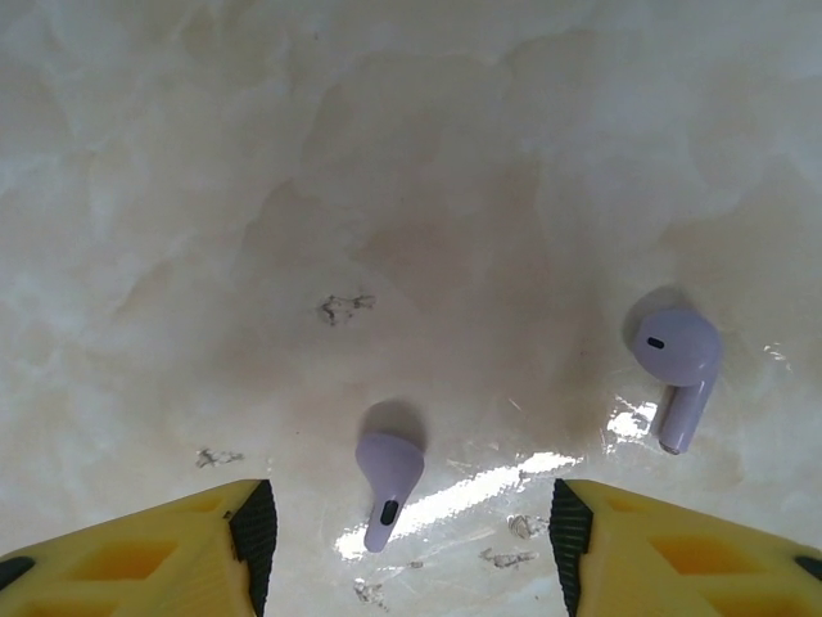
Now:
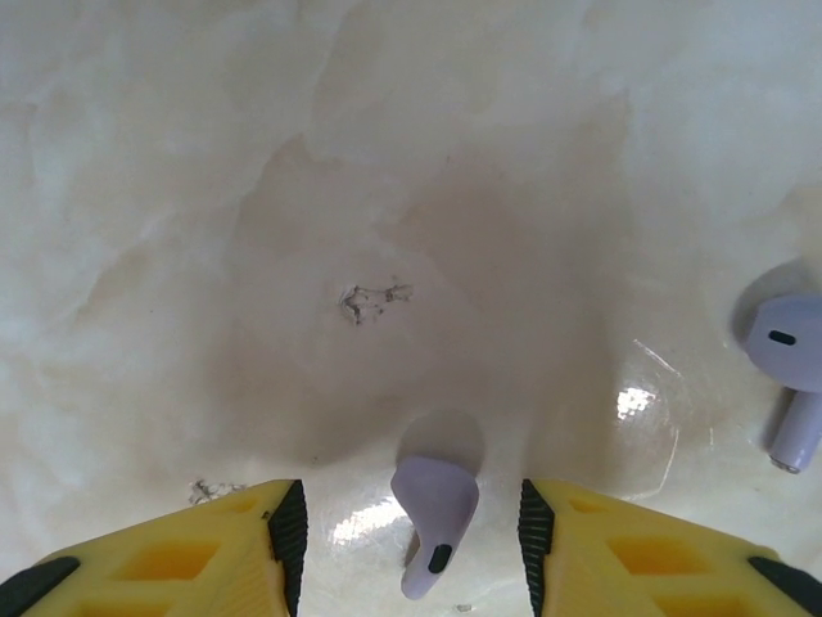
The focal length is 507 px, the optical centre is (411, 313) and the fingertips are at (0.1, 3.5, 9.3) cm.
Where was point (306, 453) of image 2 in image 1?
[290, 428]
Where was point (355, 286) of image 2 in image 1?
[330, 295]
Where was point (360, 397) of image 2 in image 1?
[332, 383]
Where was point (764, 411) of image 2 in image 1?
[655, 404]
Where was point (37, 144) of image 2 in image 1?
[94, 181]
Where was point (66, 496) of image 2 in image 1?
[99, 459]
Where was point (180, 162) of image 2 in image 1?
[200, 197]
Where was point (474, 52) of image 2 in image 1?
[422, 118]
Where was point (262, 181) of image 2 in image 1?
[262, 213]
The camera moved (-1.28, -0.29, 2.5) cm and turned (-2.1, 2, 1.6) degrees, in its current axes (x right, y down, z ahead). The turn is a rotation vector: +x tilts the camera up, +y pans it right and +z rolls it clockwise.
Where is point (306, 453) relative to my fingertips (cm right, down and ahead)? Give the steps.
In image 1: (290, 428)
Lens distortion: small
With the camera's turn undone = (290, 428) rotated by (2.1, -2, -1.6) degrees = (275, 413)
Parallax in y = 413 - 453 = -40 px
Pixels from centre = 413 - 313 = 100 px
Depth = (focal length * move down - pixels from centre * move ahead) / parallax = (507 * (-0.29) - 100 * 2.5) / (-40) = (-147.03 - 250) / (-40) = -397.03 / (-40) = 9.9 cm
Right of the camera = (x - centre x) * depth / focal length = (306 - 411) * 9.9 / 507 = -2.1 cm
Down from the camera = (y - centre y) * depth / focal length = (453 - 313) * 9.9 / 507 = 2.7 cm
Offset = (right, down, depth) - fingertips = (-2.1, 2.7, 9.9) - (0.1, 3.5, 9.3) = (-2.2, -0.8, 0.6) cm
Is that point where the fingertips would close? maybe
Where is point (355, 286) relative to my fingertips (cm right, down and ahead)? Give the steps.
In image 1: (330, 295)
Lens distortion: small
With the camera's turn undone = (330, 295) rotated by (2.1, -2, -1.6) degrees = (311, 279)
Parallax in x = 311 - 355 = -44 px
Pixels from centre = 311 - 411 = -100 px
Depth = (focal length * move right - pixels from centre * move ahead) / parallax = (507 * (-1.28) - (-100) * 2.5) / (-44) = (-648.96 - (-250)) / (-44) = -398.96 / (-44) = 9.1 cm
Right of the camera = (x - centre x) * depth / focal length = (355 - 411) * 9.1 / 507 = -1.0 cm
Down from the camera = (y - centre y) * depth / focal length = (286 - 313) * 9.1 / 507 = -0.5 cm
Offset = (right, down, depth) - fingertips = (-1.0, -0.5, 9.1) - (0.1, 3.5, 9.3) = (-1.1, -4.0, -0.2) cm
Is that point where the fingertips would close? no
